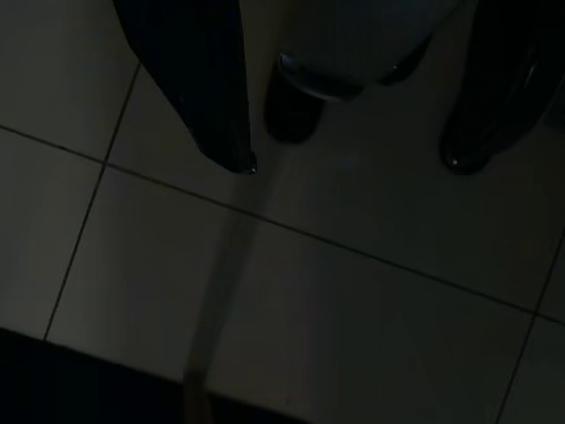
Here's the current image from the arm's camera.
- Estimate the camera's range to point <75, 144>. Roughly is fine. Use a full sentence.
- In this image, the depth of point <75, 144> is roughly 652 mm.
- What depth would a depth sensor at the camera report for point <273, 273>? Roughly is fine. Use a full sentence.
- In this image, the depth of point <273, 273> is roughly 661 mm.
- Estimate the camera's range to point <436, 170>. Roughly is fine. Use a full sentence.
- Point <436, 170> lies at roughly 663 mm from the camera.
